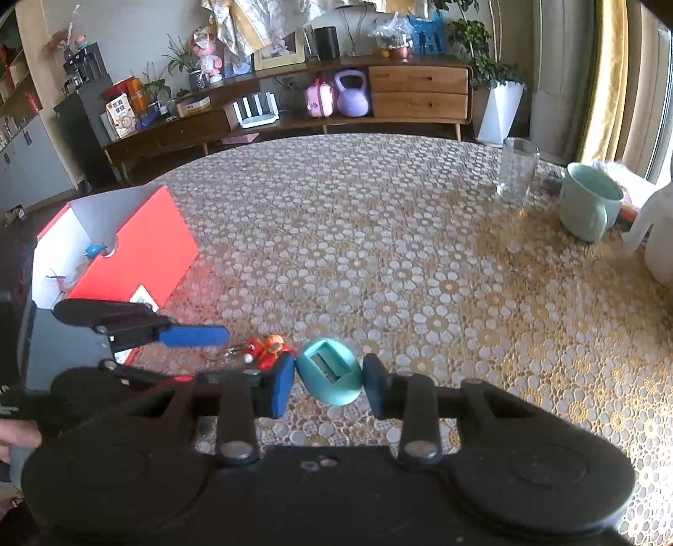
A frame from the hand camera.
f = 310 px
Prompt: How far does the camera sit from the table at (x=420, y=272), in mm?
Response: 305 millimetres

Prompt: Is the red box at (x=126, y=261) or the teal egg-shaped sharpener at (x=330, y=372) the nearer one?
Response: The teal egg-shaped sharpener

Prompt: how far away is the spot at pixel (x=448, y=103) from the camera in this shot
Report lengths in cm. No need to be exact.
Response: 130 centimetres

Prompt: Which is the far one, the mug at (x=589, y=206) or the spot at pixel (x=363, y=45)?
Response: The spot at pixel (x=363, y=45)

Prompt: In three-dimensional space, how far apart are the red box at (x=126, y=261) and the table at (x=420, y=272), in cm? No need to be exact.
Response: 30 centimetres

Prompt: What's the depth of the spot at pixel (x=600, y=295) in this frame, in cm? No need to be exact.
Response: 24 centimetres

